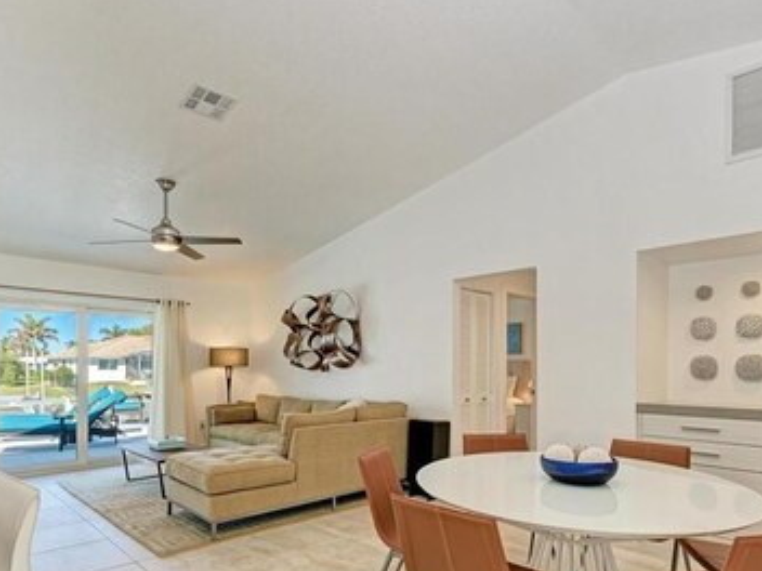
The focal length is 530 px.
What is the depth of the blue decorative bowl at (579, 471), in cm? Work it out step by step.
Opposite edges: (540, 464), (618, 467)
True size ~ 31.8 cm
Size in pixels = sqrt((618 - 540)**2 + (467 - 464)**2) = 78 px
Depth = focal length * true size / size in pixels = 530 * 31.8 / 78 = 216.1 cm
